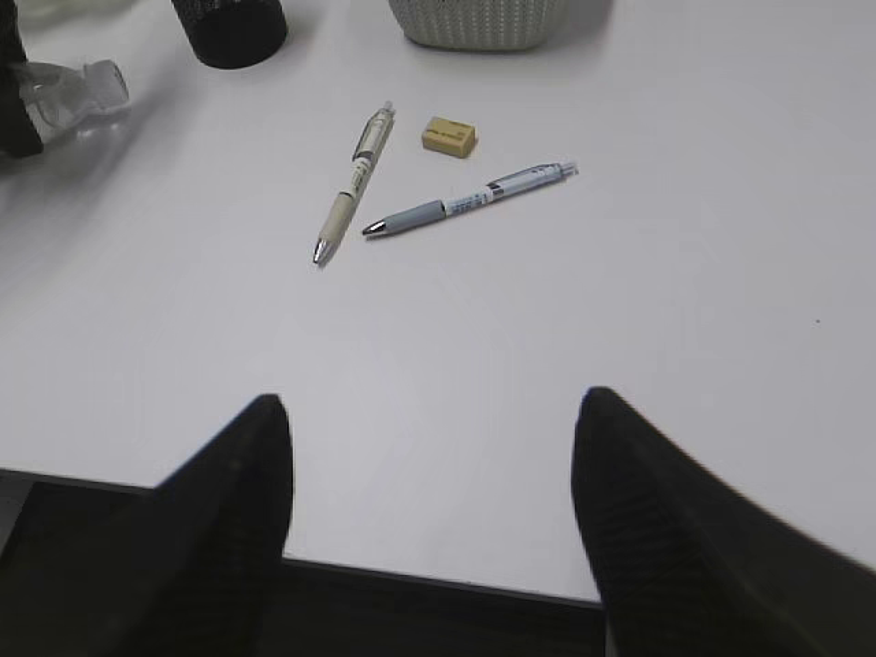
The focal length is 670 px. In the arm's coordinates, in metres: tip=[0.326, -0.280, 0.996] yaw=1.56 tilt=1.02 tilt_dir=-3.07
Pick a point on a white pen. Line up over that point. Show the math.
White pen: pixel (378, 126)
Spot straight below the gripper: (489, 623)
Error right in the image ≈ -0.059 m
Error up in the image ≈ 0.314 m
Image right, in the arm's axes = (cos(yaw), sin(yaw)) = (cos(1.56), sin(1.56)) = (0.011, 1.000)
Image up, in the arm's axes = (-sin(yaw), cos(yaw)) = (-1.000, 0.011)
Move = error right * image right + error up * image up = -0.059 * (0.011, 1.000) + 0.314 * (-1.000, 0.011) = (-0.315, -0.056) m
New position = tip + move = (0.326, -0.280) + (-0.315, -0.056) = (0.011, -0.336) m
Distance to move = sqrt((-0.315)^2 + (-0.056)^2) = 0.320 m
Already lined up (within 0.02 m)? 0.320 >= 0.02, so no
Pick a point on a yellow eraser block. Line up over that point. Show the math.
Yellow eraser block: pixel (452, 137)
Spot straight below the gripper: (489, 623)
Error right in the image ≈ -0.008 m
Error up in the image ≈ 0.293 m
Image right, in the arm's axes = (cos(yaw), sin(yaw)) = (cos(1.56), sin(1.56)) = (0.011, 1.000)
Image up, in the arm's axes = (-sin(yaw), cos(yaw)) = (-1.000, 0.011)
Move = error right * image right + error up * image up = -0.008 * (0.011, 1.000) + 0.293 * (-1.000, 0.011) = (-0.293, -0.005) m
New position = tip + move = (0.326, -0.280) + (-0.293, -0.005) = (0.033, -0.285) m
Distance to move = sqrt((-0.293)^2 + (-0.005)^2) = 0.293 m
Already lined up (within 0.02 m)? 0.293 >= 0.02, so no
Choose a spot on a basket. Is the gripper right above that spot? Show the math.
Basket: pixel (442, 23)
Spot straight below the gripper: (489, 623)
Error right in the image ≈ -0.010 m
Error up in the image ≈ 0.394 m
Image right, in the arm's axes = (cos(yaw), sin(yaw)) = (cos(1.56), sin(1.56)) = (0.011, 1.000)
Image up, in the arm's axes = (-sin(yaw), cos(yaw)) = (-1.000, 0.011)
Move = error right * image right + error up * image up = -0.010 * (0.011, 1.000) + 0.394 * (-1.000, 0.011) = (-0.394, -0.006) m
New position = tip + move = (0.326, -0.280) + (-0.394, -0.006) = (-0.068, -0.286) m
Distance to move = sqrt((-0.394)^2 + (-0.006)^2) = 0.394 m
Lined up (within 0.02 m)? 0.394 >= 0.02, so no
